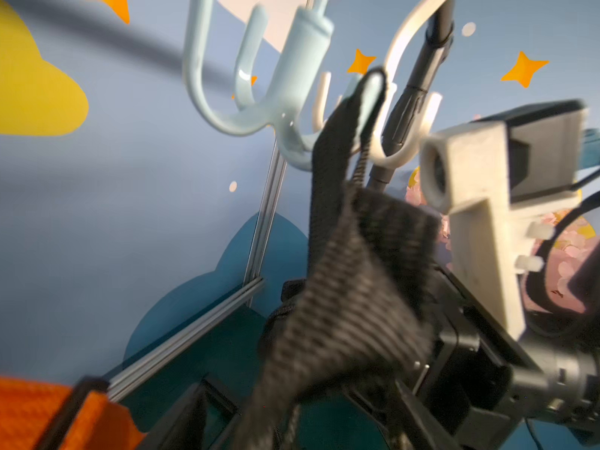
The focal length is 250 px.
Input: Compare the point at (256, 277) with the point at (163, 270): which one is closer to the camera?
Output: The point at (163, 270)
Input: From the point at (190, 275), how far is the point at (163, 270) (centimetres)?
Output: 8.4 cm
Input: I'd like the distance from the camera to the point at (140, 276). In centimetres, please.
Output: 43.9 cm
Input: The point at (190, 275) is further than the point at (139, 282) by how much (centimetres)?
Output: 12.0 cm
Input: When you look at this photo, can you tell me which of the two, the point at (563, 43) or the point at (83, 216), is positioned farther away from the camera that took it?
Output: The point at (563, 43)
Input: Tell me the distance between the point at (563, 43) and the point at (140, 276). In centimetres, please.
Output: 83.2 cm
